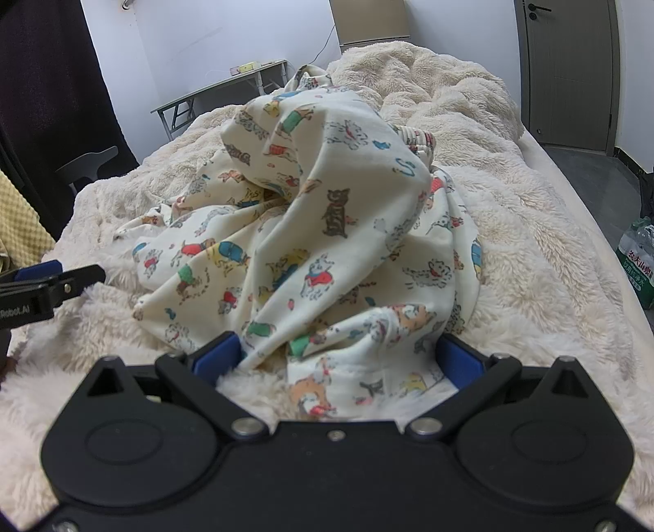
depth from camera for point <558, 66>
120.9 cm

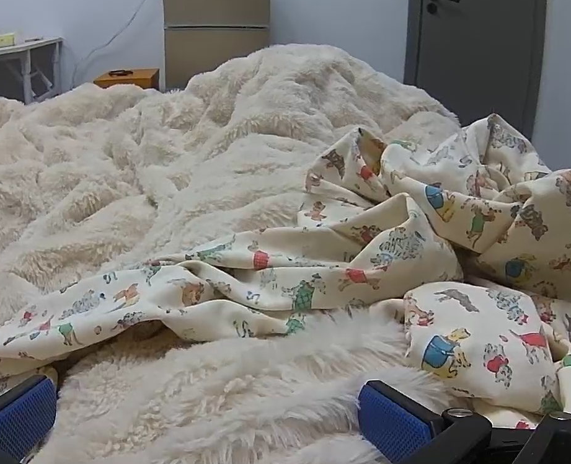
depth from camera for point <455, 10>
195.6 cm

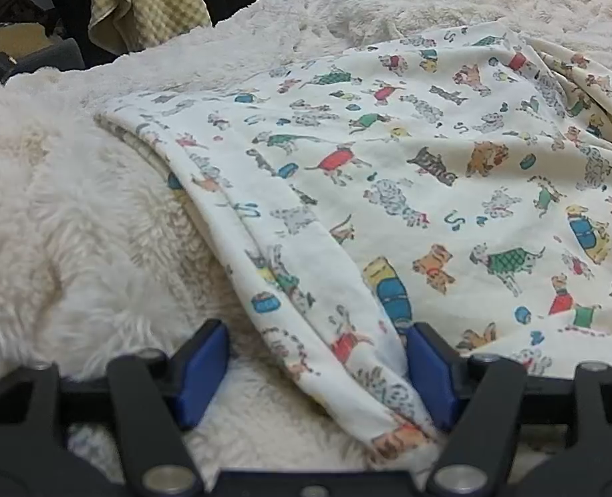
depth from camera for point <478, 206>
18.7 cm

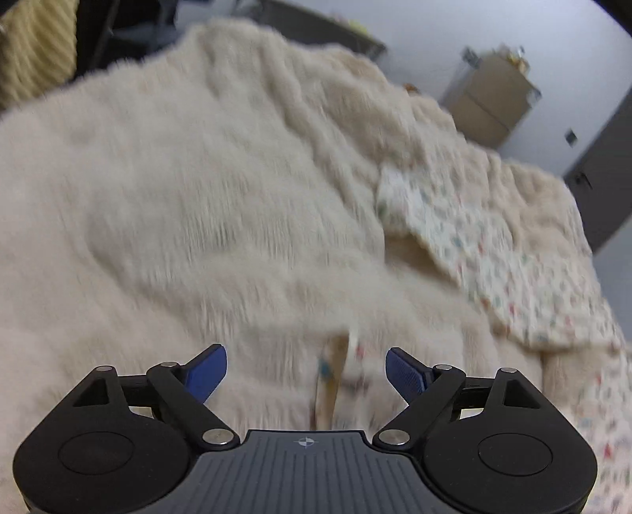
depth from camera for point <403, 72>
154.0 cm

